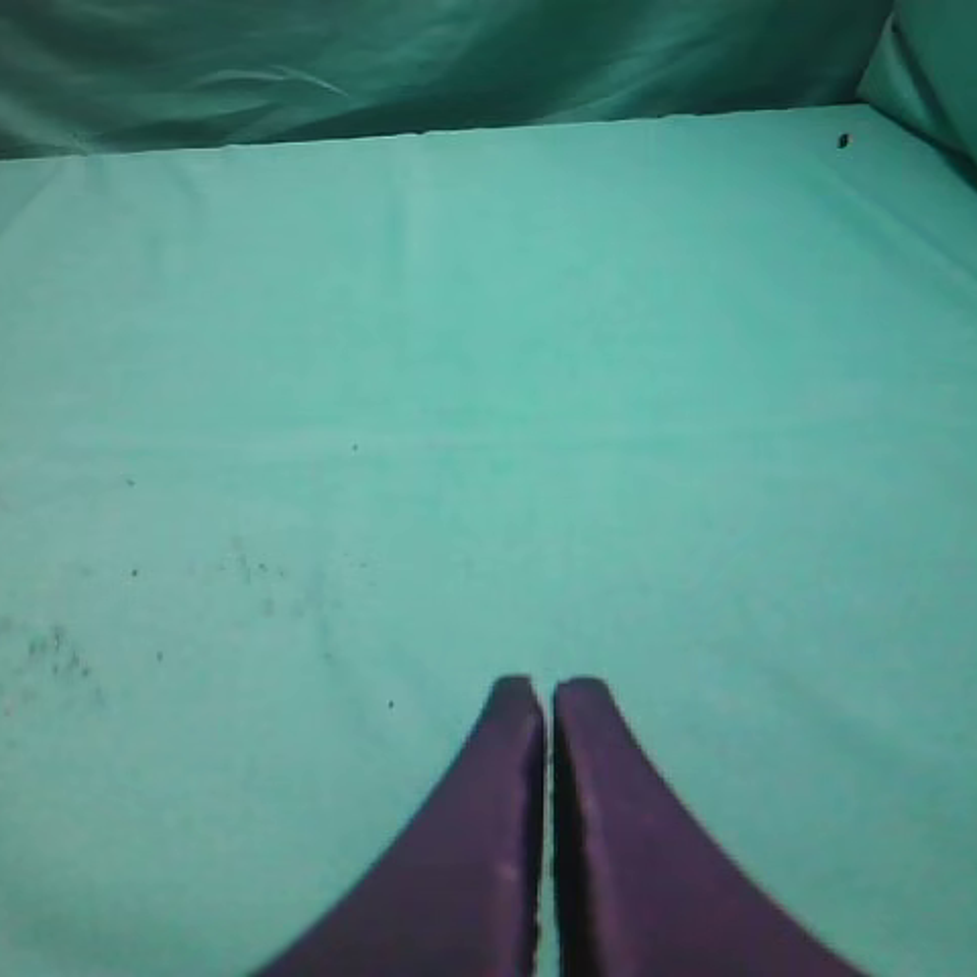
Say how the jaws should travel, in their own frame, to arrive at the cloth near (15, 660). left 0.164 meters; down 0.120 meters; forward 0.169 meters
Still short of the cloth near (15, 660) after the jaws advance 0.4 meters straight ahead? no
